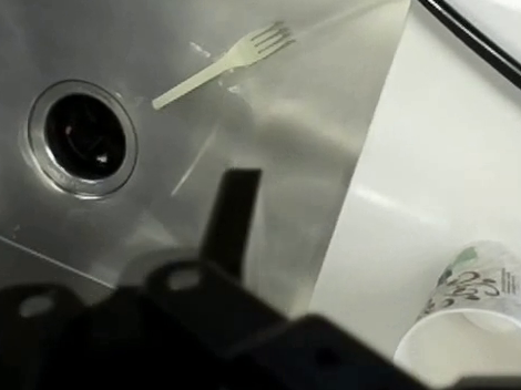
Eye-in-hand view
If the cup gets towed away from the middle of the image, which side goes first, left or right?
Right
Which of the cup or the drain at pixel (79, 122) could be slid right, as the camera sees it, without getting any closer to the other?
The cup
